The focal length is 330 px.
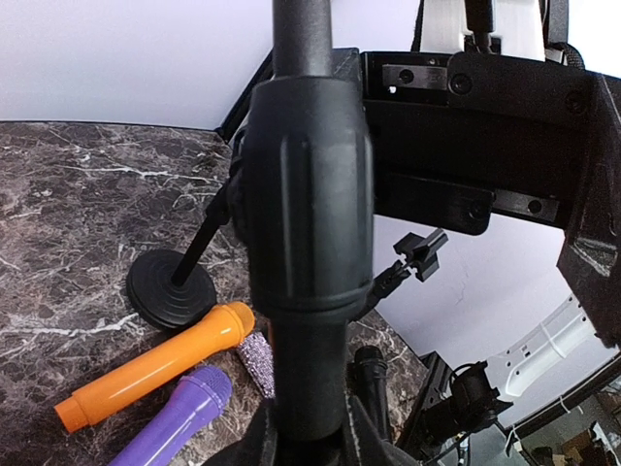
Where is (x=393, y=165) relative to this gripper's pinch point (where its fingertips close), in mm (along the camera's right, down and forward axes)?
(35, -82, 38)

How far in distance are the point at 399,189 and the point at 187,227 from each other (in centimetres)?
39.6

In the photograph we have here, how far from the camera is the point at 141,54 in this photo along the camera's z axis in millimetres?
486

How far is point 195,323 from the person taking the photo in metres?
0.347

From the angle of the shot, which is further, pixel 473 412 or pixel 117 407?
pixel 473 412

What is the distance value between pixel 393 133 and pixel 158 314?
0.976 ft

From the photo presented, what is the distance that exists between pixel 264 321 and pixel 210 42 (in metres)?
0.537

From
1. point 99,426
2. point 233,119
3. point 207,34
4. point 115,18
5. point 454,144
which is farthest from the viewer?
point 233,119

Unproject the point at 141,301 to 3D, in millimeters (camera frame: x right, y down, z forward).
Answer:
(-170, 70, 319)

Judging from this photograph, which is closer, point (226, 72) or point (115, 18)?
point (115, 18)

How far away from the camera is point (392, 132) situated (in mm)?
124

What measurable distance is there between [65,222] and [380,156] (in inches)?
14.67

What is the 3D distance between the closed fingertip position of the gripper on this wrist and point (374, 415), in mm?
349

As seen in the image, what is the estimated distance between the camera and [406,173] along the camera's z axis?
126mm

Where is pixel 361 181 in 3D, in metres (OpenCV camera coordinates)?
(0.010, -0.009, 0.054)

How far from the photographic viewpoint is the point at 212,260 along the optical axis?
455 millimetres

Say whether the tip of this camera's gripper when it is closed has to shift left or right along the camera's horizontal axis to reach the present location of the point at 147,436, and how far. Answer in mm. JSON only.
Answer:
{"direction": "left", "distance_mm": 126}

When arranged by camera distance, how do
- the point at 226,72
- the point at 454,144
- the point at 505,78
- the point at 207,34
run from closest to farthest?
the point at 505,78 → the point at 454,144 → the point at 207,34 → the point at 226,72

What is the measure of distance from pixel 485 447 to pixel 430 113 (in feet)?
2.219

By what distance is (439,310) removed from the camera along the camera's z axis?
0.631m

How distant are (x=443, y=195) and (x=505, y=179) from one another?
0.025 metres

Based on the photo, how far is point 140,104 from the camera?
1.863 feet

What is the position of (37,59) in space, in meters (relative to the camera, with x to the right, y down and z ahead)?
(-0.402, -0.265, 0.343)

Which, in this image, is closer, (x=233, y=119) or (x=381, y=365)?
(x=381, y=365)

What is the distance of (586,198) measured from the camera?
7.9 cm

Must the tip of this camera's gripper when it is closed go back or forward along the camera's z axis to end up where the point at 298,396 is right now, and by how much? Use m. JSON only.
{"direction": "back", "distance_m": 0.027}

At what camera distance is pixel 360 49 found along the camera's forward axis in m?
0.642
